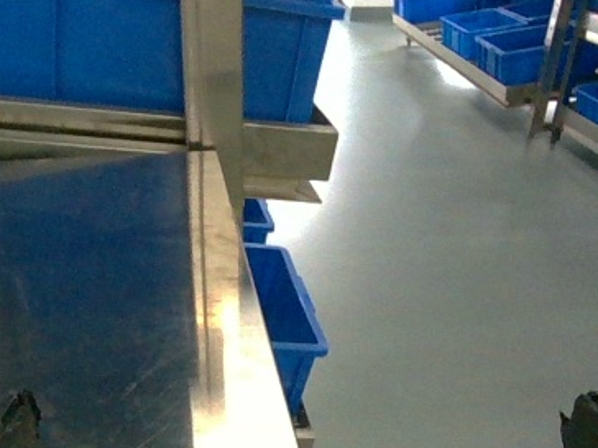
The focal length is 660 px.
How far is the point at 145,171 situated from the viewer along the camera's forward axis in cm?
71.5

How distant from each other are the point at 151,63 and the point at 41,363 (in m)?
0.488

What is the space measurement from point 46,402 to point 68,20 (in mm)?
534

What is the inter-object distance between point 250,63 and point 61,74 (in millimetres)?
234

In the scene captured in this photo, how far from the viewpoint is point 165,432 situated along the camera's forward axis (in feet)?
1.221

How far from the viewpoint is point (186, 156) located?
756mm

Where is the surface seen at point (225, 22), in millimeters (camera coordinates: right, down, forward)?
(-80, -216, 712)

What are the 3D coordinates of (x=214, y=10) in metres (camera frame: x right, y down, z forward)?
(-0.091, -0.226, 0.704)

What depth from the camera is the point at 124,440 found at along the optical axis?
36.3cm

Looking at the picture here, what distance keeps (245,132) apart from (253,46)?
0.340 ft

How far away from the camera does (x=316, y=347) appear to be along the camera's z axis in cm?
113.2

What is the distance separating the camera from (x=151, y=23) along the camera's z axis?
2.587 ft

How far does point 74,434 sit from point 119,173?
0.391 metres

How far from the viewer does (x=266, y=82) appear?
84.4 cm

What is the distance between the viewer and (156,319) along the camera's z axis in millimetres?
474

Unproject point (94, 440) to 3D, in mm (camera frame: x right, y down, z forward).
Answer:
(-117, 125, 361)

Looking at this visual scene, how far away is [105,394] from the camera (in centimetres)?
39.7

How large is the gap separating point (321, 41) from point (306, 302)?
56.1cm
